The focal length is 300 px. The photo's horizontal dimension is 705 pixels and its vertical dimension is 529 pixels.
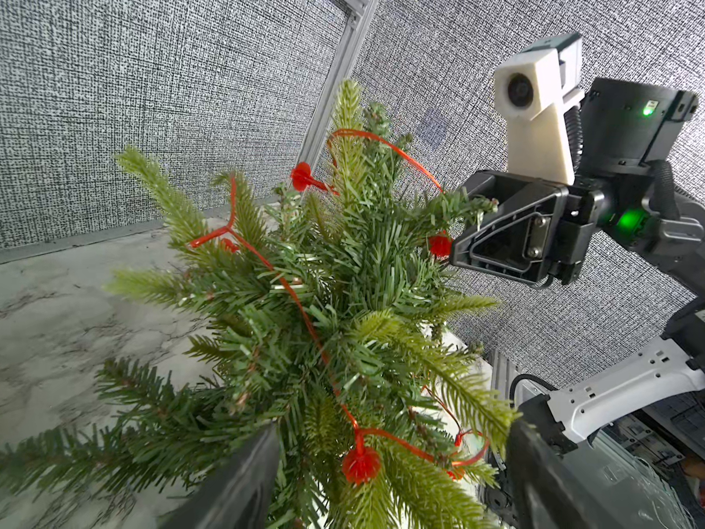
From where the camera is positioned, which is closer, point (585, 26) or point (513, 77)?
point (513, 77)

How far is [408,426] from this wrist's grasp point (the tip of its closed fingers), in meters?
0.070

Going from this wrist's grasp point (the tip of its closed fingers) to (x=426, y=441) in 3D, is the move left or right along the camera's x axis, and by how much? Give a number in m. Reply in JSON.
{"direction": "right", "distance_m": 0.027}

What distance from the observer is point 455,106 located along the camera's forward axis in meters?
0.655

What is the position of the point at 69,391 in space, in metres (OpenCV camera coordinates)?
(-0.298, 0.127, 0.351)

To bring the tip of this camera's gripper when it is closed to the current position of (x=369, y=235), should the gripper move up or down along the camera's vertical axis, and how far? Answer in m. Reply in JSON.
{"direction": "up", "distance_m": 0.068}

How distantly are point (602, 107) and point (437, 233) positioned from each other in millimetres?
171

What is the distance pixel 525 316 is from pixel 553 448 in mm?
359

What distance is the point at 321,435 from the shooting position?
0.171m

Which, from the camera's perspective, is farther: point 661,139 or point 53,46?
point 53,46

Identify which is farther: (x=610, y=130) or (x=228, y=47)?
(x=228, y=47)

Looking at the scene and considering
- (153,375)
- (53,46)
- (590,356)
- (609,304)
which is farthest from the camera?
(590,356)

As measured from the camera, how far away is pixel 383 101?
73.4 cm

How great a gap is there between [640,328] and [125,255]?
39.32 inches

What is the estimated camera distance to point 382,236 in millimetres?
176

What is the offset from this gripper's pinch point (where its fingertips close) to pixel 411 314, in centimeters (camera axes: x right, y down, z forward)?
(2.4, -2.4, 7.9)

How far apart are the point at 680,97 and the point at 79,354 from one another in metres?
0.619

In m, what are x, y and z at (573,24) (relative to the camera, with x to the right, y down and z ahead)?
(0.412, -0.418, 0.510)

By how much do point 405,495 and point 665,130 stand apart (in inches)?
11.90

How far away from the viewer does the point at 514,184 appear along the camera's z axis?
0.201 metres

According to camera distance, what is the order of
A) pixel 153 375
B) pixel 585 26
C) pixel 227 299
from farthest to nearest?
pixel 585 26, pixel 153 375, pixel 227 299

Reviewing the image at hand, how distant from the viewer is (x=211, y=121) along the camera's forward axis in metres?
0.595

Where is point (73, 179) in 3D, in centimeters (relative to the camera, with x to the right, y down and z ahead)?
(-39.4, -11.3, 47.6)

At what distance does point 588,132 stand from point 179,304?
30.9 centimetres

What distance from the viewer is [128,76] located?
1.496ft

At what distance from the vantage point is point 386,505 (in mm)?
154

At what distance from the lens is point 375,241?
0.178 metres
